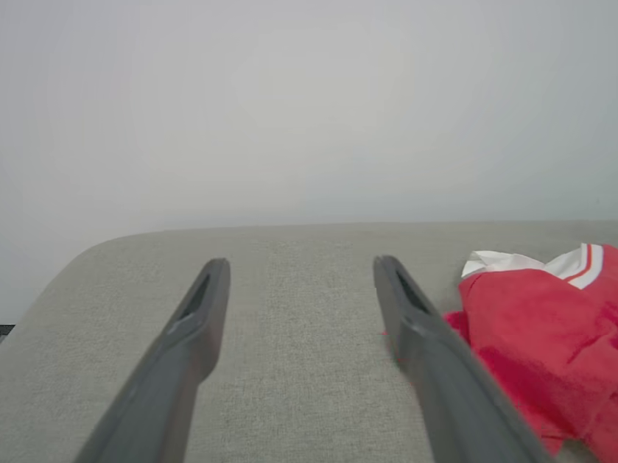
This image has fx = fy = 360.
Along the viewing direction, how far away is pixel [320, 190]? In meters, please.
0.632 m
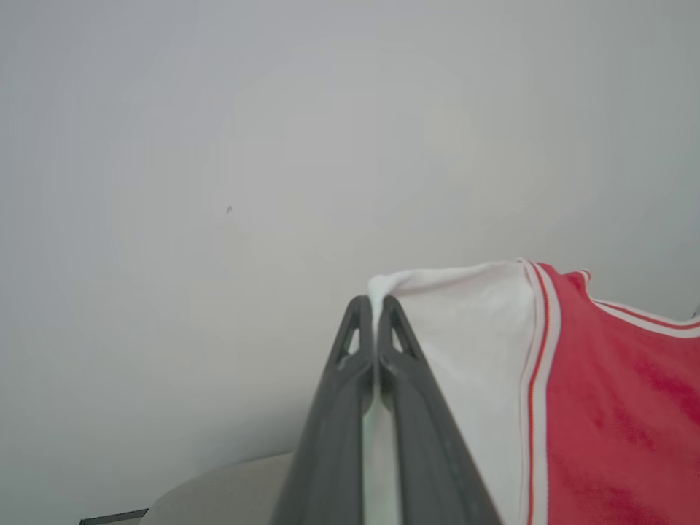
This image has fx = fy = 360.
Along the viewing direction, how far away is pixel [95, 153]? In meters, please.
0.380 m
